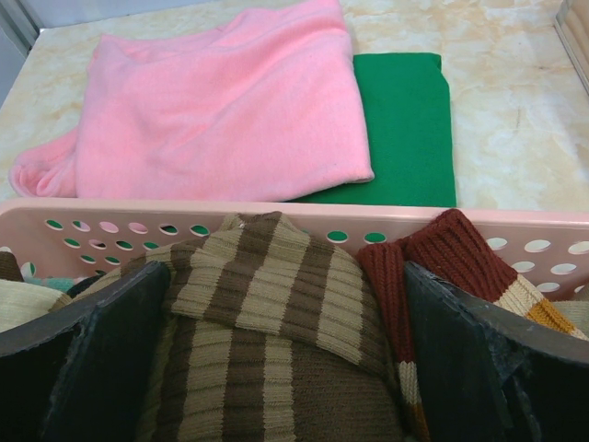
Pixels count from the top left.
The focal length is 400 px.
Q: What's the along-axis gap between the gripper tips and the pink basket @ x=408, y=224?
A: 0.5 inches
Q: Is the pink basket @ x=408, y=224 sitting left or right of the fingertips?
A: right
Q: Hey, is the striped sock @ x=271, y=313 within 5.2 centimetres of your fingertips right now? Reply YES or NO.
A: YES
